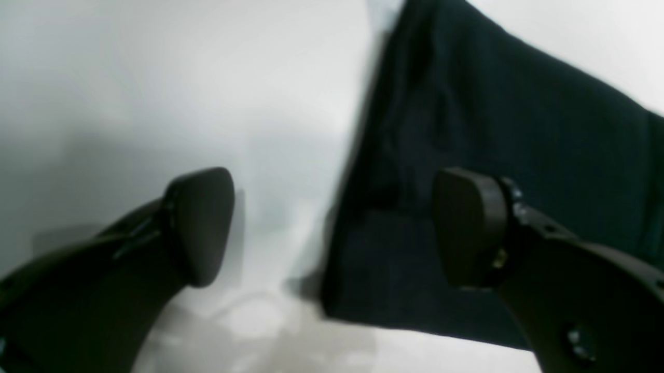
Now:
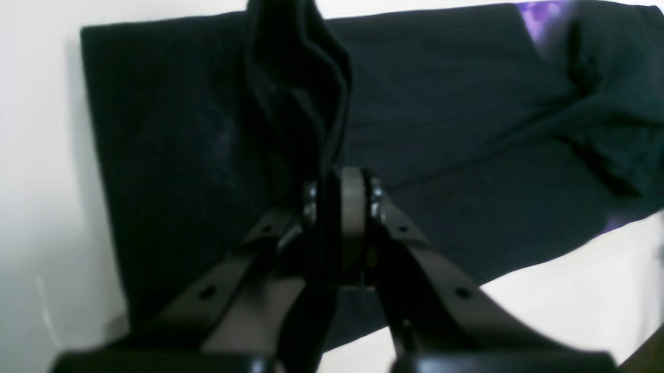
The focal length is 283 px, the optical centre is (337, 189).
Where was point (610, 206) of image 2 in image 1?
out of view
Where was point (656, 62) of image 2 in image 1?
out of view
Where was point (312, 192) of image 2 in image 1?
moved
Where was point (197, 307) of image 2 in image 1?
on the gripper
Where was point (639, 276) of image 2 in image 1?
out of view
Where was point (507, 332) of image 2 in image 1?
on the gripper
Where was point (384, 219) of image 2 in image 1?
on the gripper
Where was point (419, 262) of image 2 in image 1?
on the gripper
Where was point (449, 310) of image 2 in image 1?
on the gripper
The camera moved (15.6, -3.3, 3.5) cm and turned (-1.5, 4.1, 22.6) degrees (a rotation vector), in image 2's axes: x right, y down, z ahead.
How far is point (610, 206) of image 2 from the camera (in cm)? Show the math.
Same point in image 1: out of view, so can't triangulate
Depth ≈ 21.6 cm
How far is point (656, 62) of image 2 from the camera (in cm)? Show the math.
Same point in image 1: out of view, so can't triangulate
Depth ≈ 24.8 cm
